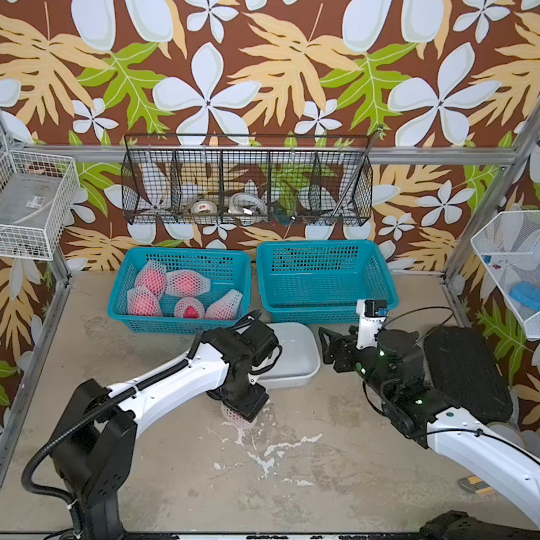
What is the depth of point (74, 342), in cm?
107.1
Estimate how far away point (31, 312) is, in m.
1.107
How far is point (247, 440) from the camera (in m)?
0.904
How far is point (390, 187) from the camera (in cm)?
104.0
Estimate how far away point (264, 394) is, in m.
0.767
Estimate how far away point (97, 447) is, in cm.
46.2
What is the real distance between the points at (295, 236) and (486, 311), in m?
0.560
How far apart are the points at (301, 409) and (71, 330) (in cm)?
64.7
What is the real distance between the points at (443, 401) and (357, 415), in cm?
35.5
